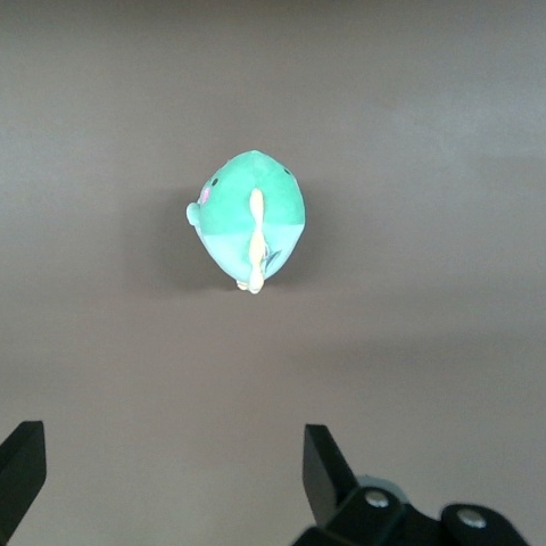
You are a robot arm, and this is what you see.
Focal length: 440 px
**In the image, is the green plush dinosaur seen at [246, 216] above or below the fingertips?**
above

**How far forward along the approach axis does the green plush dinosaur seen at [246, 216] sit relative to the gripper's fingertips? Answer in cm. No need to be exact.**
roughly 24 centimeters

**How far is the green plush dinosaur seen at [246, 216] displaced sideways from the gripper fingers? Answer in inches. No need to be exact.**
right 2 inches

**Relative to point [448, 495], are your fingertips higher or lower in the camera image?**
higher

